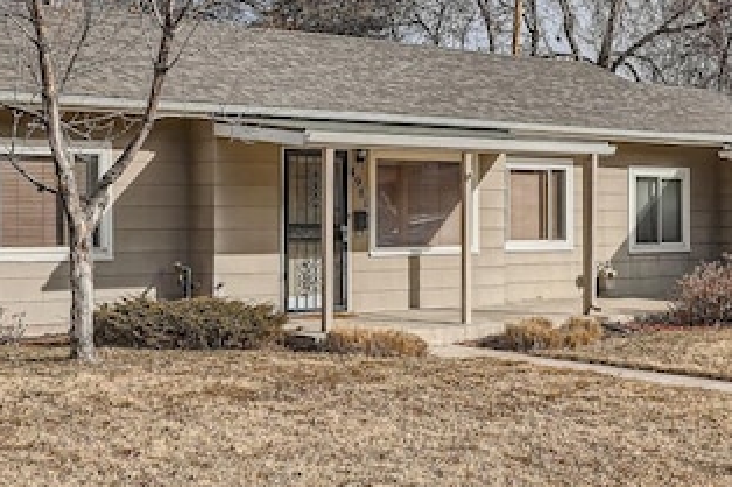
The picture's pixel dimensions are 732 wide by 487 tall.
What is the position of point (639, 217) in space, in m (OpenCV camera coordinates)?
(4.20, -0.39, 18.30)

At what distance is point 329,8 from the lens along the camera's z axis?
29.0m

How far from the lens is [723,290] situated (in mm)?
14079

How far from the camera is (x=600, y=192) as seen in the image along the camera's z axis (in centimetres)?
1773

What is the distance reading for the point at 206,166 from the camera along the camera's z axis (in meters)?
13.8

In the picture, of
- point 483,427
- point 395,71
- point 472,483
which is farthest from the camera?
point 395,71

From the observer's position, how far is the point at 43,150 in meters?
13.2

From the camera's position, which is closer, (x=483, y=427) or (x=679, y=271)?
(x=483, y=427)

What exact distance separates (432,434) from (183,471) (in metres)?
1.83

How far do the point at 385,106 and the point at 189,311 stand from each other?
14.9ft

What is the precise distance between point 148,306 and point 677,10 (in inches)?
849

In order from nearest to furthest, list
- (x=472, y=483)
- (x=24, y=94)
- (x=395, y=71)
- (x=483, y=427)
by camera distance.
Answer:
(x=472, y=483)
(x=483, y=427)
(x=24, y=94)
(x=395, y=71)

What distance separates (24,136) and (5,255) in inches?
51.9

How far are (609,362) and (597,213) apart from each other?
624 cm

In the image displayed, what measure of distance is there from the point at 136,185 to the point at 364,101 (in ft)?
10.9

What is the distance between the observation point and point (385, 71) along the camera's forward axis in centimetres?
1715

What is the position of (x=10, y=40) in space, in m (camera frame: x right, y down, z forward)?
(-4.12, -2.36, 13.93)

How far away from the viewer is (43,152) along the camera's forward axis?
13181mm

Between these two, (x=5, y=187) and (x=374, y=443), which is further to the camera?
(x=5, y=187)

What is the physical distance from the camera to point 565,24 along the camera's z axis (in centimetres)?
3031

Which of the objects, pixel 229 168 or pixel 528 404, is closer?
pixel 528 404

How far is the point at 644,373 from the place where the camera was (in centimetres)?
1105

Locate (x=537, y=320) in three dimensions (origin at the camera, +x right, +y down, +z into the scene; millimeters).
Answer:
(1898, 846, 13311)
